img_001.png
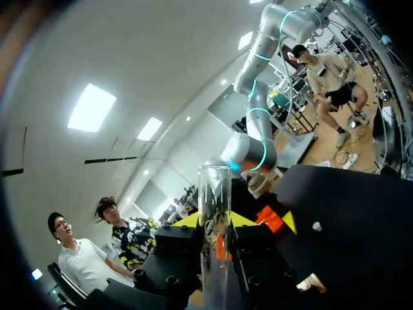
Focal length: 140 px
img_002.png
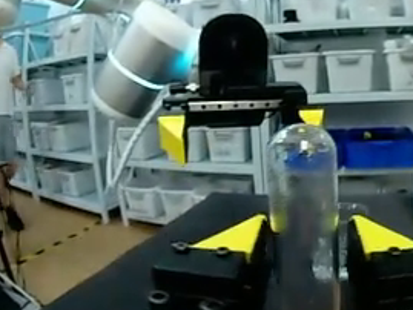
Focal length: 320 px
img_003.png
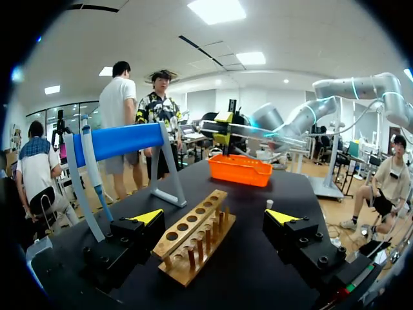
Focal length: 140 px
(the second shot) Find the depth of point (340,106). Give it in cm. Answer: 214.8
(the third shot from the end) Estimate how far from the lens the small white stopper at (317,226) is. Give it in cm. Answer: 25.3
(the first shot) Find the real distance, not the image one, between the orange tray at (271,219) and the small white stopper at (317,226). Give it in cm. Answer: 16.7
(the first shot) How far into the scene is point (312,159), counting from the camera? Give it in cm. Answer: 161.4
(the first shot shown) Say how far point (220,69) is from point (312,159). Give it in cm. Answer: 358.1
